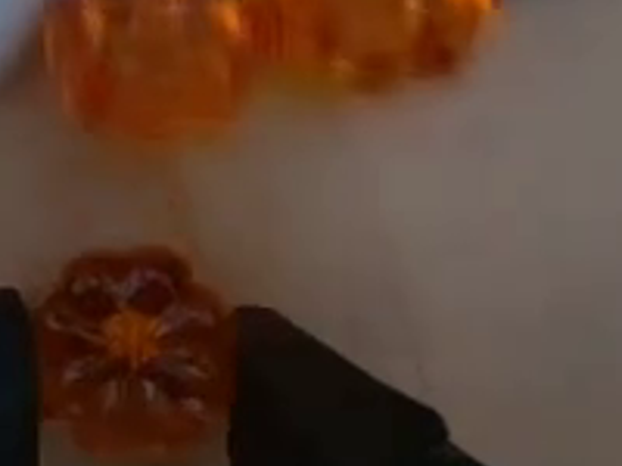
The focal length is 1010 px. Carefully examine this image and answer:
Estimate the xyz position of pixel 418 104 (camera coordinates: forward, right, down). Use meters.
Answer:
(0.114, 0.011, -0.014)

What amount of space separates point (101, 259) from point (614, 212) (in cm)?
5.5

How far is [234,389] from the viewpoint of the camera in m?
0.093

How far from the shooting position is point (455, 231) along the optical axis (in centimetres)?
11.5

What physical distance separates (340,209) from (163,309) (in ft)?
0.079

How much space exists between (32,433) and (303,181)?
0.048 metres

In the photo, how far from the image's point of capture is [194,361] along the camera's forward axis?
0.315 ft

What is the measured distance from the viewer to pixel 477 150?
115 mm

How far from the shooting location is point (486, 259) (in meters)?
0.115

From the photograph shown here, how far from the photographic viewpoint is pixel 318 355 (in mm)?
94

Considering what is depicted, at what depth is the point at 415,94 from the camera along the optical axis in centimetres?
11.4

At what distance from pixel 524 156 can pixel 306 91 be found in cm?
2.4

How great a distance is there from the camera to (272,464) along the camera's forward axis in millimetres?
82

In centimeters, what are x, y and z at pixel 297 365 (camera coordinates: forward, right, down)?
(9.1, -0.2, 1.2)

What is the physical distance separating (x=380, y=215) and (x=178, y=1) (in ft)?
0.115

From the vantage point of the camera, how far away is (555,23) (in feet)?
0.379

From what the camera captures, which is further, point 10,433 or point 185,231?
point 185,231

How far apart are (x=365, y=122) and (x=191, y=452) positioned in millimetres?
40

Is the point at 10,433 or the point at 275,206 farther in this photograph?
the point at 275,206

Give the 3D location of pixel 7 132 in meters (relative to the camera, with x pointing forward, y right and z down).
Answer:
(0.108, -0.034, -0.011)
